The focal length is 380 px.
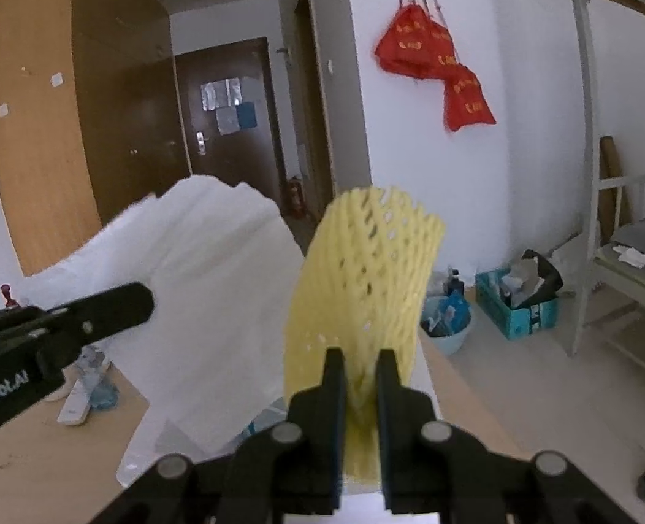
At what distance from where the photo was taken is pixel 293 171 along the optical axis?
407.4cm

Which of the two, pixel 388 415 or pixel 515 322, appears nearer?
pixel 388 415

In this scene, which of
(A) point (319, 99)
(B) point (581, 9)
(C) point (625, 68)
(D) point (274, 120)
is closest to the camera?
(B) point (581, 9)

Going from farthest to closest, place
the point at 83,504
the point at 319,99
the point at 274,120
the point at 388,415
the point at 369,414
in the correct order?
the point at 274,120
the point at 319,99
the point at 83,504
the point at 369,414
the point at 388,415

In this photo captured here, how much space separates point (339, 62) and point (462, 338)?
1.43 m

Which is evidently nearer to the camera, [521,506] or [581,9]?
[521,506]

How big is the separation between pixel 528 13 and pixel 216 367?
6.945ft

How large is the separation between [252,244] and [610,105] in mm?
2454

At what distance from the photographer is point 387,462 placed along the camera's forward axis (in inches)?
2.87

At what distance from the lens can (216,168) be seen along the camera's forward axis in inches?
154.17

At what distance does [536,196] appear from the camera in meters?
1.77

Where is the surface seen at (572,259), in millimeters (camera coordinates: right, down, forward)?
(1218, -11, 1553)

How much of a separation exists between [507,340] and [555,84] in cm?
138.0

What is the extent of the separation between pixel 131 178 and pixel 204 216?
2187mm

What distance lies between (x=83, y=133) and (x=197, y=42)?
8.829 feet

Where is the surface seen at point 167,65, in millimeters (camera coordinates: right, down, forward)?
(-1586, -1929, 3161)

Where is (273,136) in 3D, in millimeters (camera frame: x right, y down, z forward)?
(-552, -1354, 3912)

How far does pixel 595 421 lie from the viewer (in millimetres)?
971

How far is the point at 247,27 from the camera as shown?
3447 millimetres

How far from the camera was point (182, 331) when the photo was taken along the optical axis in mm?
171

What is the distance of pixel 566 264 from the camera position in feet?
5.09

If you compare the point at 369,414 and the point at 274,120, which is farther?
the point at 274,120

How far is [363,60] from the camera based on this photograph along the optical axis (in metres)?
1.41
